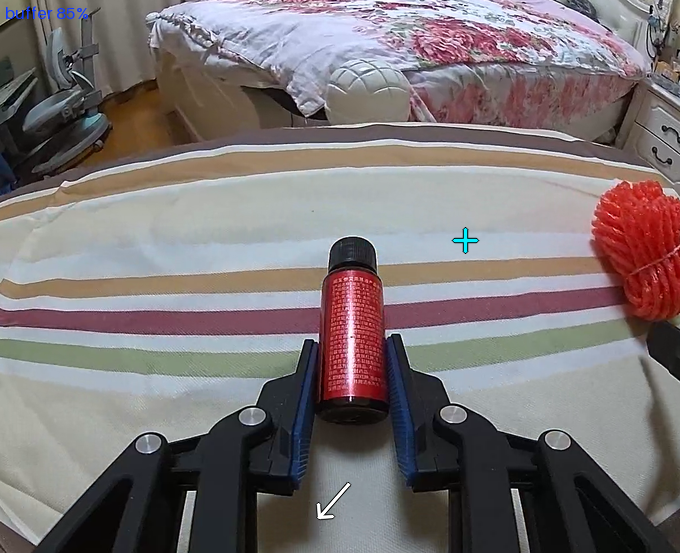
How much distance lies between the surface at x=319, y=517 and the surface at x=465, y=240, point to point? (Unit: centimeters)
13.8

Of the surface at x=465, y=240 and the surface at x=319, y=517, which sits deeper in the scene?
surface at x=465, y=240

